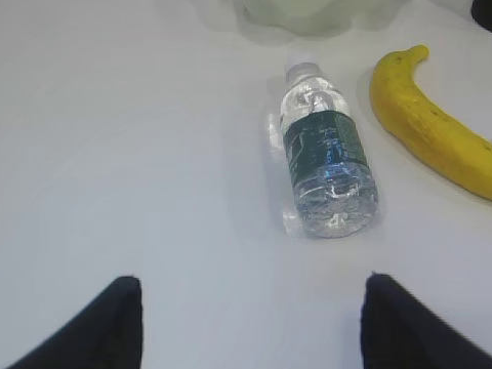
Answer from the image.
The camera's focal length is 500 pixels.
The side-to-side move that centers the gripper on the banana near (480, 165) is 6.9 inches to the right.
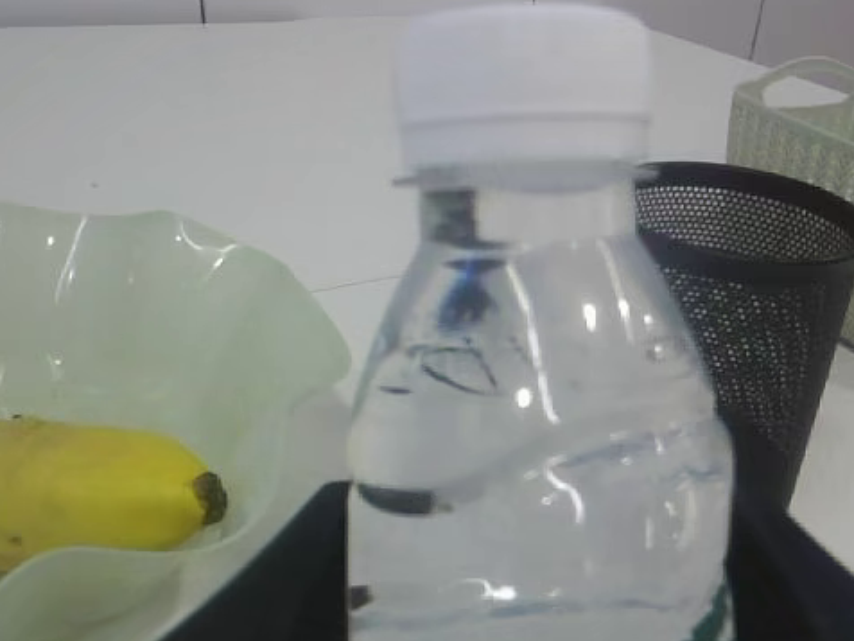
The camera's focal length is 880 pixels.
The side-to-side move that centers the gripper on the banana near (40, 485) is 4.8 inches to the left.
